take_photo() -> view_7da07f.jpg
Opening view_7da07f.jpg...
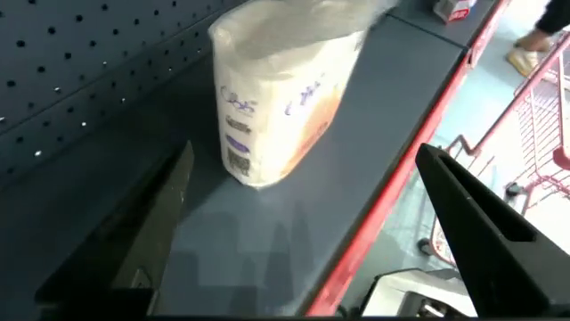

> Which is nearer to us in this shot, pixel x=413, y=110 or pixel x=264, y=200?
pixel x=264, y=200
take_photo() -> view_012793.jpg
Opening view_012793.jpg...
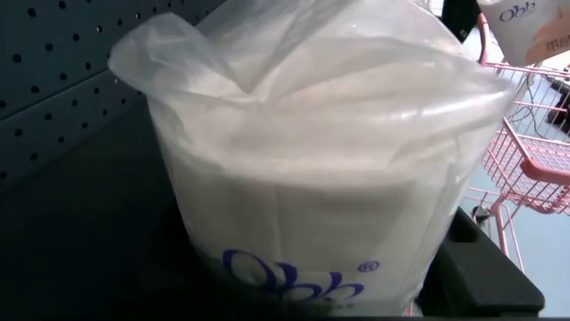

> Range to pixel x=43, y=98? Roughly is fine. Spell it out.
ten inches
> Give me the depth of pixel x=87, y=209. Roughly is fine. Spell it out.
nine inches
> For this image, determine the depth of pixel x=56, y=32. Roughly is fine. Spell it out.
nine inches
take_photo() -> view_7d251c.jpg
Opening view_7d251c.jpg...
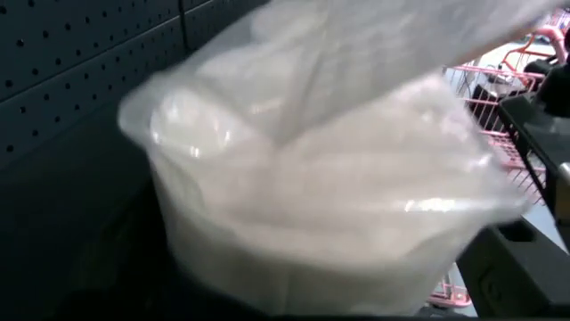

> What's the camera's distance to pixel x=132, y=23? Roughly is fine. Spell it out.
fourteen inches
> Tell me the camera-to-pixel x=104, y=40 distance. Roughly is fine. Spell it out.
thirteen inches
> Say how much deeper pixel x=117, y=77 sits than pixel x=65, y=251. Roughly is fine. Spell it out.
six inches
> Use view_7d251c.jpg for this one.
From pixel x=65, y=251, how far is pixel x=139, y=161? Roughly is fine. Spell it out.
four inches
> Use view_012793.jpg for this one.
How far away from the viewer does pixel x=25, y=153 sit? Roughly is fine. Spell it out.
ten inches
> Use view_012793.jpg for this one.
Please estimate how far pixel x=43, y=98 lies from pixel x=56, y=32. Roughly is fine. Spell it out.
two inches
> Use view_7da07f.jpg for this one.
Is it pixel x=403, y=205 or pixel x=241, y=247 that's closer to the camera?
pixel x=241, y=247
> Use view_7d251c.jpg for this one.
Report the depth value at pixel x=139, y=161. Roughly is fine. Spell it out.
eleven inches
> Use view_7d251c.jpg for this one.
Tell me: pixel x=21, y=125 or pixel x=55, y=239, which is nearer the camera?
pixel x=55, y=239
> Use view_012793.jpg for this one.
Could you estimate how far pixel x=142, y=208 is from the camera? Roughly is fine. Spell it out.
nine inches
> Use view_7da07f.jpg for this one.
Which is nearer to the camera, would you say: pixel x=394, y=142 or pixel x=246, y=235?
pixel x=246, y=235
